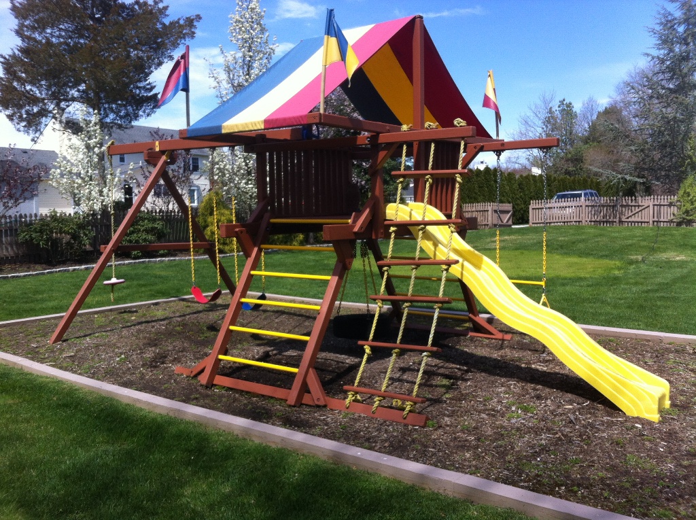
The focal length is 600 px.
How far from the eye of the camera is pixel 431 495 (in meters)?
3.66

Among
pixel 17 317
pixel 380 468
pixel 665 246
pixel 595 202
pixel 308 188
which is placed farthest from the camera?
pixel 595 202

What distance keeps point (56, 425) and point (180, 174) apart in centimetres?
2436

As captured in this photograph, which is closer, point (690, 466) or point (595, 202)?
point (690, 466)

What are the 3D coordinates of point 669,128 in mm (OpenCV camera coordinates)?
(15280, -6260, 28656)

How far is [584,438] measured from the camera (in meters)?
4.44

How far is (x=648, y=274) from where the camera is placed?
1381cm

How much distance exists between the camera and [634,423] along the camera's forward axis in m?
4.70

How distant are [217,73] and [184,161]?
425 cm

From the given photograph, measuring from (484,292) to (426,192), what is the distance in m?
1.30

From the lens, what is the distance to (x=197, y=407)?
511 cm

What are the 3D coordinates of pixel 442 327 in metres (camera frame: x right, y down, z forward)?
(1.27, 0.90, 8.10)

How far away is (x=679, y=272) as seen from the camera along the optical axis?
13.8 m

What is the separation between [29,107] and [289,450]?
3627 centimetres

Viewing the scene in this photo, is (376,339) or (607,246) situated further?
(607,246)

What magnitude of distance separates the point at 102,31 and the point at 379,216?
3269cm

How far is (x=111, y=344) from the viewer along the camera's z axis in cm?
750

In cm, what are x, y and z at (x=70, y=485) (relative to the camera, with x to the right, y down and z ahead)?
(-177, 144, 386)

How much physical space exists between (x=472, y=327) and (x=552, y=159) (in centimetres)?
5084

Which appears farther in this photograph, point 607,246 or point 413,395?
point 607,246

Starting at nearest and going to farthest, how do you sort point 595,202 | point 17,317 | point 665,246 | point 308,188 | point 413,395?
1. point 413,395
2. point 308,188
3. point 17,317
4. point 665,246
5. point 595,202

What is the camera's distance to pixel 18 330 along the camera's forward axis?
28.1ft

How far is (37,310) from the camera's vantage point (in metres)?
10.4
